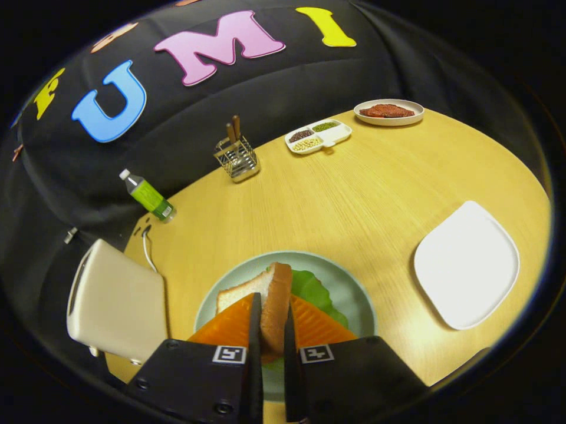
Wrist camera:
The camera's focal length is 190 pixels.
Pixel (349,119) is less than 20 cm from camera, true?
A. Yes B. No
B
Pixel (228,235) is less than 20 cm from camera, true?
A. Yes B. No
B
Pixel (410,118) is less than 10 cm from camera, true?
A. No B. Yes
A
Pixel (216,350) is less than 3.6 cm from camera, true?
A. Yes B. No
B
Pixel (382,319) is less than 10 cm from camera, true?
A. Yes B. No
B
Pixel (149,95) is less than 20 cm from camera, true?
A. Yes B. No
B
